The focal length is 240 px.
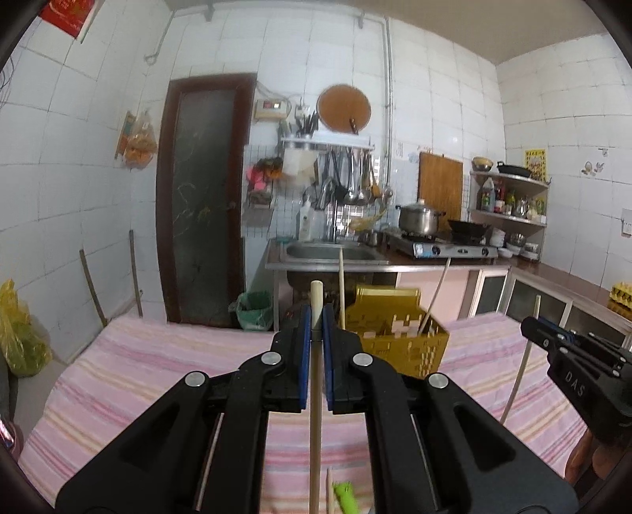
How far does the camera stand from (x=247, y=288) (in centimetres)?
161.0

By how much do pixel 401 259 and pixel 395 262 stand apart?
10.2 cm

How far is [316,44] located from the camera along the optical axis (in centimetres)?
128.1

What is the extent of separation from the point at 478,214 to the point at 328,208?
1304 millimetres

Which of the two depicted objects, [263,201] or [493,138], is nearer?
[263,201]

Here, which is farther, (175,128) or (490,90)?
(490,90)

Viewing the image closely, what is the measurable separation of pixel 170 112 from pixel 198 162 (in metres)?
0.460

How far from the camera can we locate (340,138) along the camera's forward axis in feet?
4.696

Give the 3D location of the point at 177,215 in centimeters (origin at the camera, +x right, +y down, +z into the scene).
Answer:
(-94.2, -24.6, 145.5)

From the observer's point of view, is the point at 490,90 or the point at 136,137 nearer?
the point at 136,137

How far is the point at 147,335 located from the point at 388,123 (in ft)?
5.750

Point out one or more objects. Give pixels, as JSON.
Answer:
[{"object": "lime-green utensil", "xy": [345, 494]}]

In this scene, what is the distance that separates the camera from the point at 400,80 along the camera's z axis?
1424 mm

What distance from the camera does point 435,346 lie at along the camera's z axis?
286mm

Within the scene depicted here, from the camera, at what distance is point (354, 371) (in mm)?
74

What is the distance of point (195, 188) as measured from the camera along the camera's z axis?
1.437 metres

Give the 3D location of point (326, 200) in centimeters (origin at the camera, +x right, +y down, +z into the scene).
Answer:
(6.2, -30.6, 143.9)

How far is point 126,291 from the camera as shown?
4.385 feet
